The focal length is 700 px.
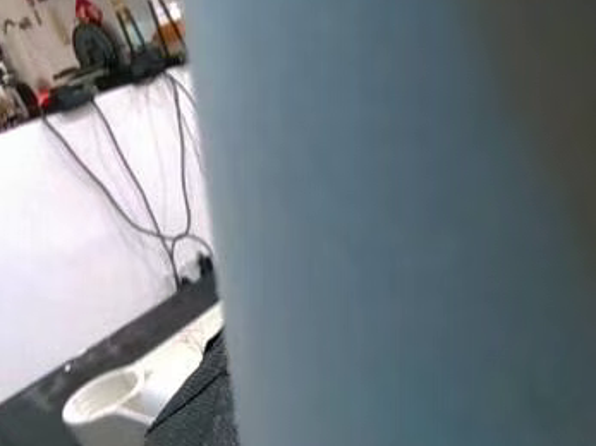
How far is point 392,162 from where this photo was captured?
4.2 cm

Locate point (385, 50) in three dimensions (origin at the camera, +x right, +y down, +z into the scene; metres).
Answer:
(0.005, -0.010, 0.039)

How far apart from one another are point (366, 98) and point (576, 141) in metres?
0.01

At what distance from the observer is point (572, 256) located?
4.1 centimetres

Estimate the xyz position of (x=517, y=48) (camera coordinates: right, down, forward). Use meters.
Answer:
(0.012, -0.010, 0.037)

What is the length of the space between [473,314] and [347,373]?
1.1cm

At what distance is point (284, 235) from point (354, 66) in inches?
0.54

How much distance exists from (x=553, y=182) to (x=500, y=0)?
11 mm

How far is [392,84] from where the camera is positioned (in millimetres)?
40

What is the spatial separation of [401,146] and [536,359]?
0.02m

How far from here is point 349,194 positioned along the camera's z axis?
0.04m

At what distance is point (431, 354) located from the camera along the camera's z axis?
4.7cm

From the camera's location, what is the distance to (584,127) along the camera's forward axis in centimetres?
3.8

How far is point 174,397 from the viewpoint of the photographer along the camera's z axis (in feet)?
0.26

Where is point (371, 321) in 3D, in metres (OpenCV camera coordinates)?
(0.005, 0.007, 0.047)

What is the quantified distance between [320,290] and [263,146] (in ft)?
0.04

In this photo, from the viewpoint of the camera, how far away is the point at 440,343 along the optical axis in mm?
46

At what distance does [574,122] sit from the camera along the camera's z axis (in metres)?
0.04
